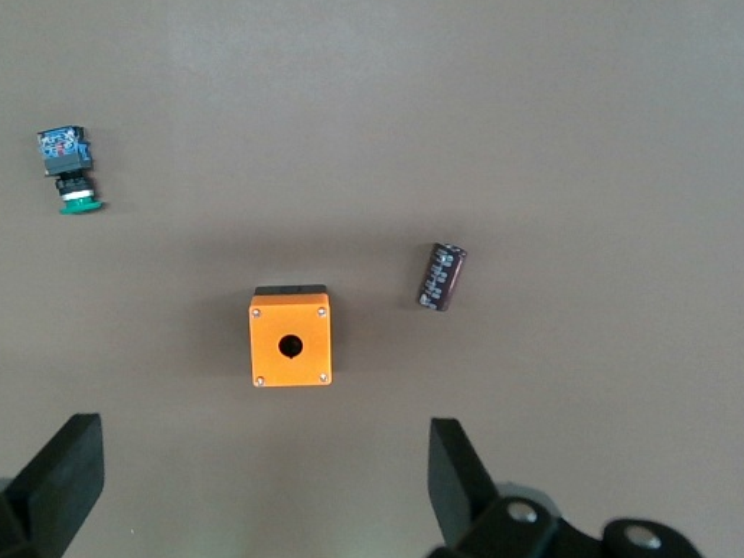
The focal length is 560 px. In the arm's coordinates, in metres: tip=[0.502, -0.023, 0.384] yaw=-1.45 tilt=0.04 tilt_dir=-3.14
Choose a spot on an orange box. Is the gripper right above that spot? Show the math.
Orange box: pixel (290, 316)
Going straight down, the gripper lands at: (294, 228)
Offset right in the image ≈ -0.003 m
Offset up in the image ≈ -0.070 m
Image right, in the arm's axes = (cos(yaw), sin(yaw)) = (cos(-1.45), sin(-1.45)) = (0.121, -0.993)
Image up, in the arm's axes = (-sin(yaw), cos(yaw)) = (0.993, 0.121)
Move = offset right × image right + offset up × image up = -0.003 × (0.121, -0.993) + (-0.070) × (0.993, 0.121) = (-0.070, -0.005) m
Goal = tip + move = (0.502, -0.023) + (-0.070, -0.005) = (0.432, -0.028) m
Length of the move = √((-0.070)² + (-0.005)²) = 0.070 m
Lined up (within 0.02 m)? 0.070 ≥ 0.02, so no
